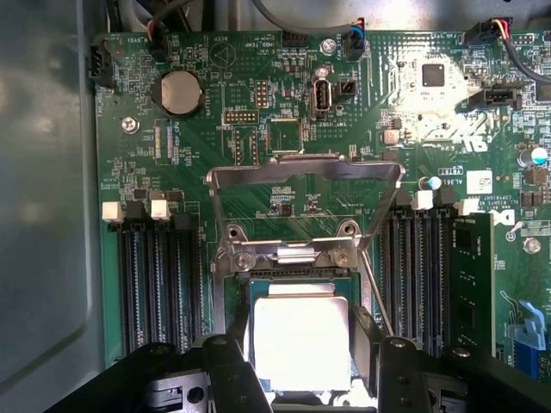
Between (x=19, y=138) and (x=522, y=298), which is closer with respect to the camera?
(x=19, y=138)

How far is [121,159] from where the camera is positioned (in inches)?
6.35

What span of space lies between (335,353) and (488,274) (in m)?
0.071

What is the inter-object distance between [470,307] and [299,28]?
146 mm

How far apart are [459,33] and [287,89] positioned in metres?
0.091

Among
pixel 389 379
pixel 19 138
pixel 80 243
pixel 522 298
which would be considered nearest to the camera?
pixel 389 379

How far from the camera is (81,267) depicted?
15.0 cm

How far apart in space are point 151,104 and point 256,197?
0.220 ft

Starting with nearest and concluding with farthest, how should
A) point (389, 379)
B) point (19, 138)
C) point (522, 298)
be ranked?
point (389, 379), point (19, 138), point (522, 298)

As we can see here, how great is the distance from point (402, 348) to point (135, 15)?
19.6 cm

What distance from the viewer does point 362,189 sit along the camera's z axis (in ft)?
0.545

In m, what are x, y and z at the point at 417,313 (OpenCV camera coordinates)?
(0.070, 0.051, 0.165)

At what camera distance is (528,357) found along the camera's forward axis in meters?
0.165

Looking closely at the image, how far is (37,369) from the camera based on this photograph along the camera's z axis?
0.390 ft

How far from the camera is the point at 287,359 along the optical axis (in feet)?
0.430

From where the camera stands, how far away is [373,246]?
166 millimetres

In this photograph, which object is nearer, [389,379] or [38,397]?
[389,379]

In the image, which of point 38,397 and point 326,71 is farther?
point 326,71

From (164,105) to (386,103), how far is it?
0.107 meters

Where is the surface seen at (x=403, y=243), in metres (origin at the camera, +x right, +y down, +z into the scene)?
(0.062, 0.016, 0.164)

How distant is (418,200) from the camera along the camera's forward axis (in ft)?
0.486

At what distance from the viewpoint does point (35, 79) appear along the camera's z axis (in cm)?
12.3

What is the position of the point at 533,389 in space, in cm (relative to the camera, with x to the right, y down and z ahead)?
(6.1, 4.2, 7.9)
